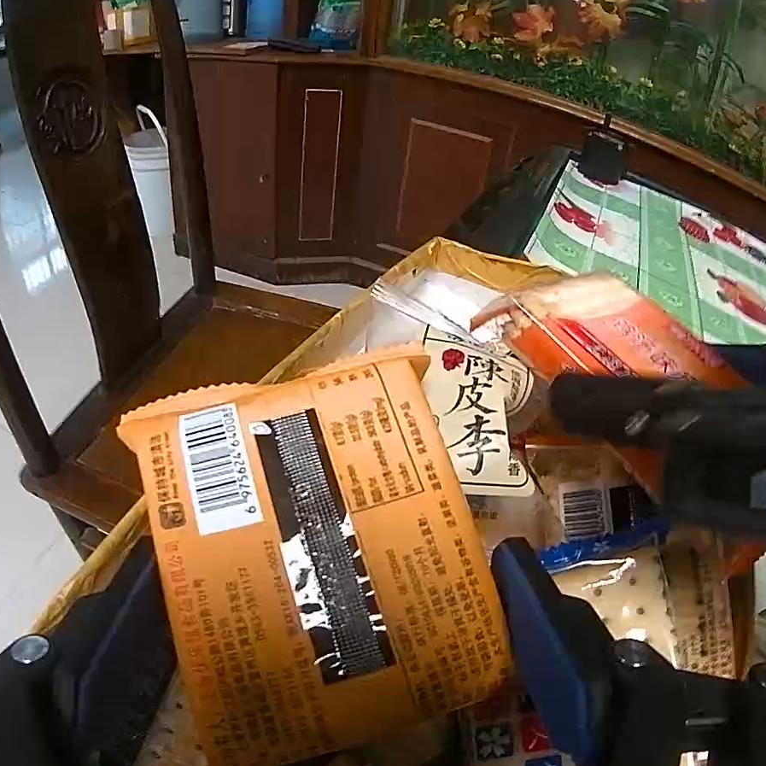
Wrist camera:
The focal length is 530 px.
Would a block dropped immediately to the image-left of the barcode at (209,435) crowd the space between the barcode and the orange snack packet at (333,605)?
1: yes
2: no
2: no

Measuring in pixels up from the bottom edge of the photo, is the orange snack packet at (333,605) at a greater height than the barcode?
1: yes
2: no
2: no

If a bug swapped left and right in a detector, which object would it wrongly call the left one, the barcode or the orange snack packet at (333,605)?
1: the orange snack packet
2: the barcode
1: the orange snack packet

